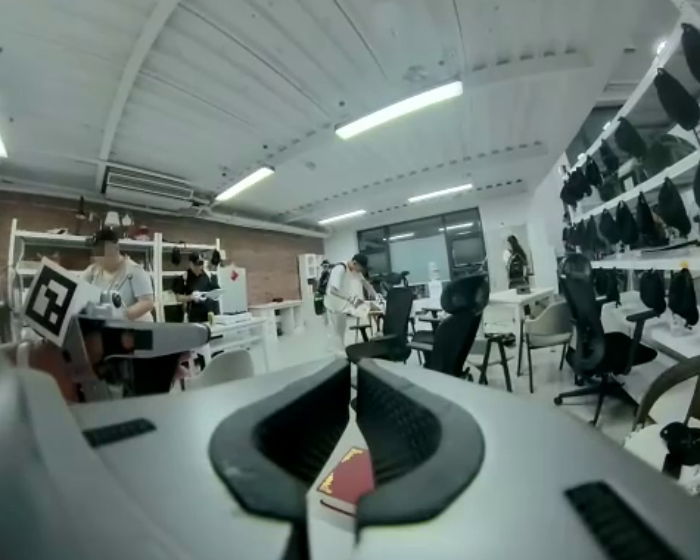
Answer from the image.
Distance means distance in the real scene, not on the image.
Please compute the straight-line distance between the point at (554, 352) and the point at (288, 258). Roughly is fine.

541 centimeters

Between the point at (372, 61) and the point at (470, 205), what's closest to the camera?

the point at (372, 61)

Which lies at a shorter distance from the camera: the point at (398, 189) or the point at (288, 258)?

the point at (398, 189)

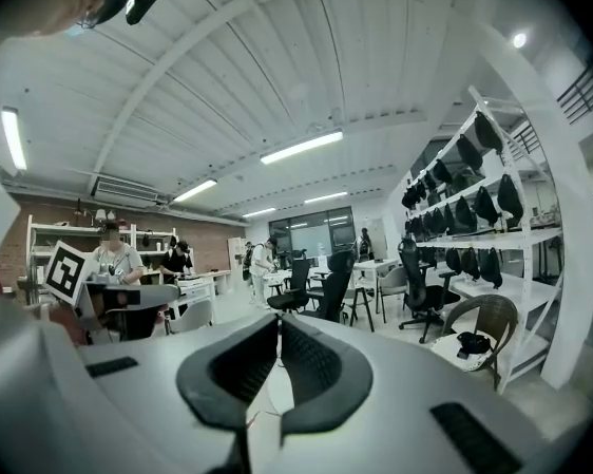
Please compute the straight-line distance between the point at (387, 264) and the point at (401, 176). Roughly is fine.

261 centimeters

Between the point at (387, 264) and the point at (192, 320), what's closest to the camera?

the point at (192, 320)

Which lies at a shorter distance from the camera: the point at (344, 183) or the point at (157, 115)?

the point at (157, 115)

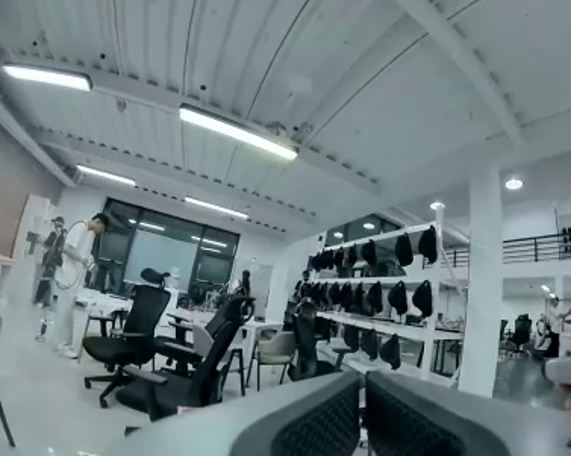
Please compute the straight-line distance between the point at (271, 291) and the point at (209, 118). Roughly is fine.

392 centimeters

Between the point at (446, 178) and the point at (271, 291), what's closest to the camera?

the point at (446, 178)

Which lies at a shorter distance from the camera: the point at (209, 118) or the point at (221, 159)?

the point at (209, 118)

